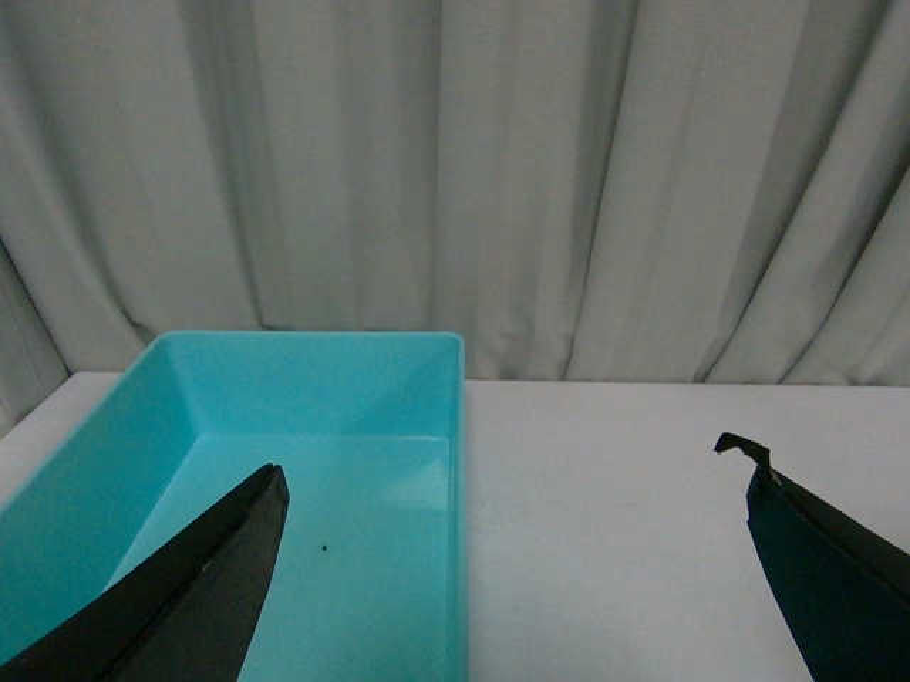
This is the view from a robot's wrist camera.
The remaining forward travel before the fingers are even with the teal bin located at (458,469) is 18 cm.
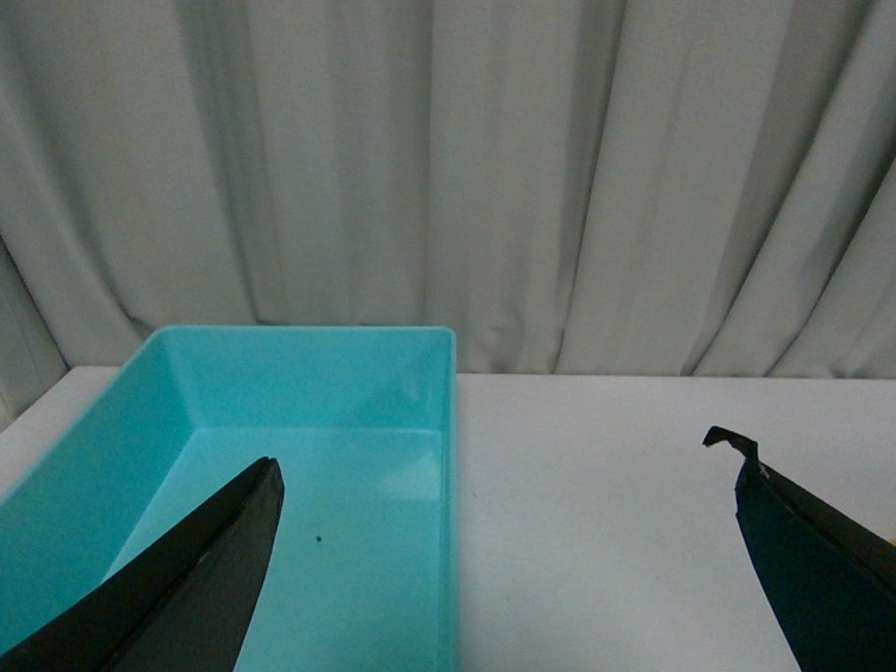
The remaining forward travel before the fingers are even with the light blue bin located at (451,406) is 23 cm.
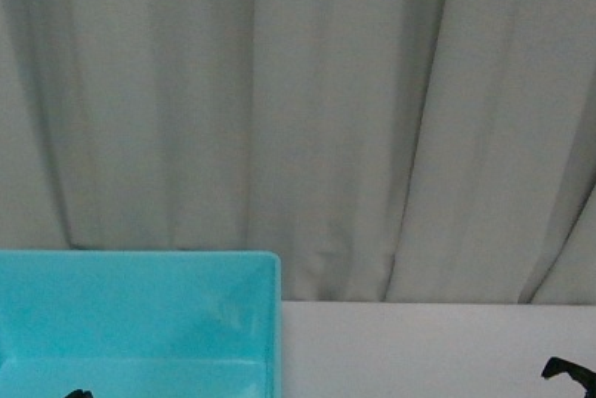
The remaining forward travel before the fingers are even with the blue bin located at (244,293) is 32 cm.
